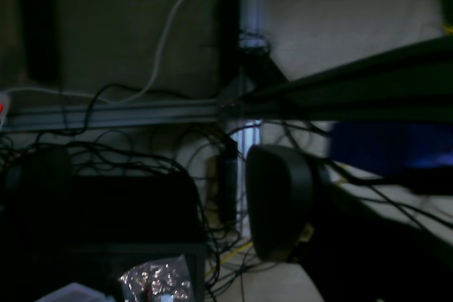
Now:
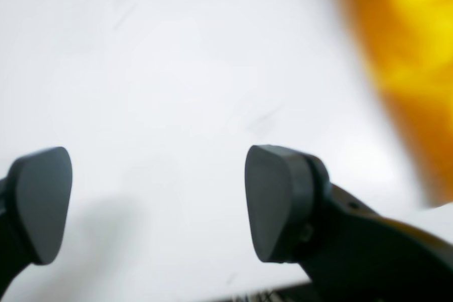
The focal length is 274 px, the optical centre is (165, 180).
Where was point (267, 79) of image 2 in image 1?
out of view
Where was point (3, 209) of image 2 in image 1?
on the gripper
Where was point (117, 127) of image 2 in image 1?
out of view
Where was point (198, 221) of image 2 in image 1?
out of view
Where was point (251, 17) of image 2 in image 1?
out of view
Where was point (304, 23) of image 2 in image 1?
out of view
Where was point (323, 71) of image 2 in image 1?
out of view
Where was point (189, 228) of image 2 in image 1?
out of view
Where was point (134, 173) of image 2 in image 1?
out of view
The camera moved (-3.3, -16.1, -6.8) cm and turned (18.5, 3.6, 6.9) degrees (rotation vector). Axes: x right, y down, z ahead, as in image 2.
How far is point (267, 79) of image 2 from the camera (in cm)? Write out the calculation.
Match in image 1: out of view, so can't triangulate
Depth by eye ≈ 18.0 cm
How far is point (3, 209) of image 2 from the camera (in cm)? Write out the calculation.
Match in image 1: it moves with the camera, so can't triangulate
Depth by eye ≈ 7.0 cm
